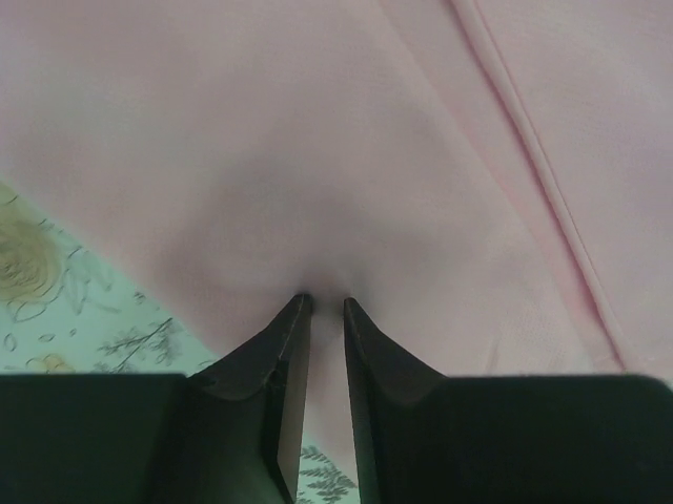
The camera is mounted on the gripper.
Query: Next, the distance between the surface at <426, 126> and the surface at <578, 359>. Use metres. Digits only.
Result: 0.121
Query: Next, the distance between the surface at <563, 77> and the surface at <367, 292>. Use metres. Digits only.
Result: 0.089
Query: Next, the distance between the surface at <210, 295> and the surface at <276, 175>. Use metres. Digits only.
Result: 0.051
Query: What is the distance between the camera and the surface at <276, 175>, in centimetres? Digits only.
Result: 12.7
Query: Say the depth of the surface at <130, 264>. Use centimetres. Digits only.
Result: 14.1
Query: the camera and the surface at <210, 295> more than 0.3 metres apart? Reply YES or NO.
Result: NO
